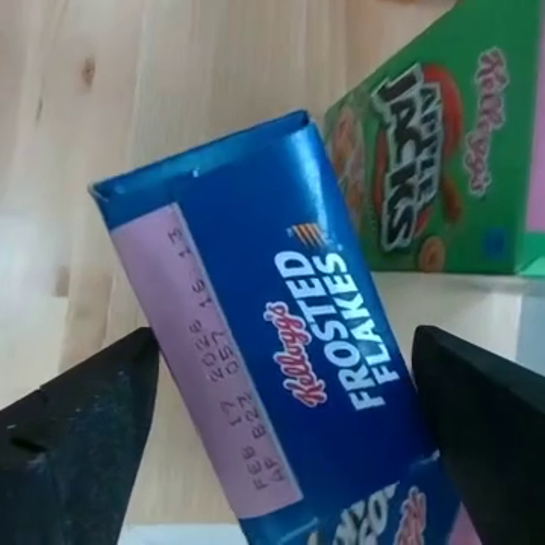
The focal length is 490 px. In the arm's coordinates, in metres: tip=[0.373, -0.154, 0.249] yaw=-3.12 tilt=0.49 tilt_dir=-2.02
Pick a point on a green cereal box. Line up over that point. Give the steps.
Green cereal box: pixel (501, 138)
Spot straight below the gripper: (299, 352)
Error right in the image ~ 0.044 m
Error up in the image ~ 0.048 m
Image right, in the arm's axes = (cos(yaw), sin(yaw)) = (cos(-3.12), sin(-3.12)) = (-1.000, -0.022)
Image up, in the arm's axes = (-sin(yaw), cos(yaw)) = (0.022, -1.000)
Move = error right * image right + error up * image up = 0.044 * (-1.000, -0.022) + 0.048 * (0.022, -1.000) = (-0.043, -0.049) m
Goal = tip + move = (0.373, -0.154) + (-0.043, -0.049) = (0.330, -0.203) m
Length of the move = sqrt((-0.043)**2 + (-0.049)**2) = 0.065 m
Lined up before the move (within 0.02 m)? 0.065 >= 0.02, so no
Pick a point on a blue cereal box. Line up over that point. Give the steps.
Blue cereal box: pixel (232, 232)
Spot straight below the gripper: (299, 352)
Error right in the image ~ -0.021 m
Error up in the image ~ 0.022 m
Image right, in the arm's axes = (cos(yaw), sin(yaw)) = (cos(-3.12), sin(-3.12)) = (-1.000, -0.022)
Image up, in the arm's axes = (-sin(yaw), cos(yaw)) = (0.022, -1.000)
Move = error right * image right + error up * image up = -0.021 * (-1.000, -0.022) + 0.022 * (0.022, -1.000) = (0.021, -0.022) m
Goal = tip + move = (0.373, -0.154) + (0.021, -0.022) = (0.394, -0.176) m
Length of the move = sqrt(0.021**2 + (-0.022)**2) = 0.030 m
Lined up before the move (within 0.02 m)? 0.030 >= 0.02, so no
